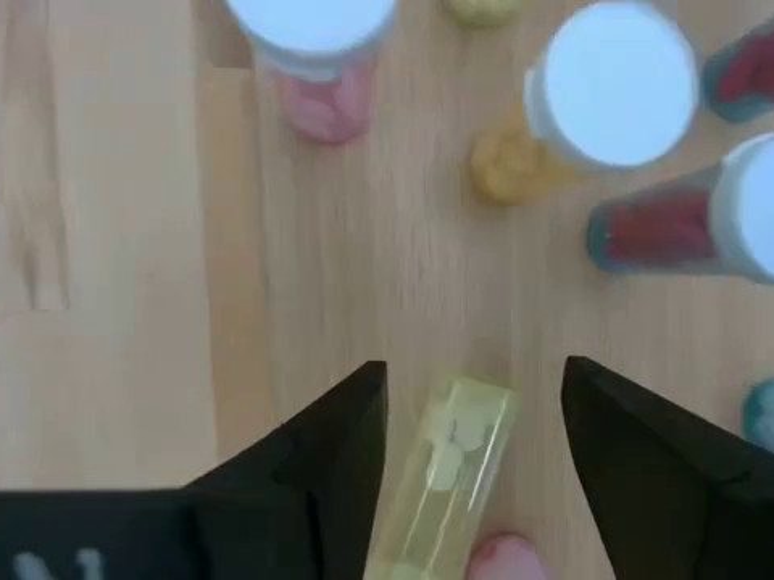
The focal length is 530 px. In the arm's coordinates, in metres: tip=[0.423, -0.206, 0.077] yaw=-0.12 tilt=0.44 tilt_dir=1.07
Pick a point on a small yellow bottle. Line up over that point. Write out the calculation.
Small yellow bottle: at (455, 459)
Going straight down, the gripper lands at: (444, 367)
Gap right in the image ≈ 0.003 m
Gap up in the image ≈ -0.026 m
Image right, in the arm's axes = (cos(yaw), sin(yaw)) = (cos(-0.12), sin(-0.12)) = (0.993, -0.120)
Image up, in the arm's axes = (-sin(yaw), cos(yaw)) = (0.120, 0.993)
Move = gap right · image right + gap up · image up = 0.003 · (0.993, -0.120) + (-0.026) · (0.120, 0.993) = (0.000, -0.026) m
Target = tip + move = (0.423, -0.206) + (0.000, -0.026) = (0.423, -0.232) m
Length of the move = √(0.000² + (-0.026)²) = 0.026 m
Lined up before the move (within 0.02 m)? 0.026 ≥ 0.02, so no
